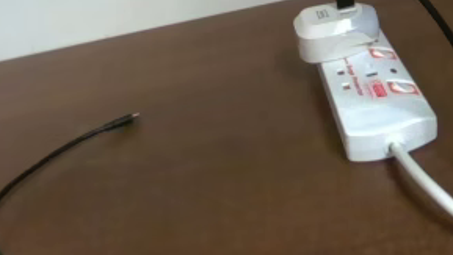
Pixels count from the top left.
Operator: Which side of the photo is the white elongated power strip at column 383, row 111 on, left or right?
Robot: right
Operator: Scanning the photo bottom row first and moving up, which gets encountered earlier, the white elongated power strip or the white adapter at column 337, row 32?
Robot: the white elongated power strip
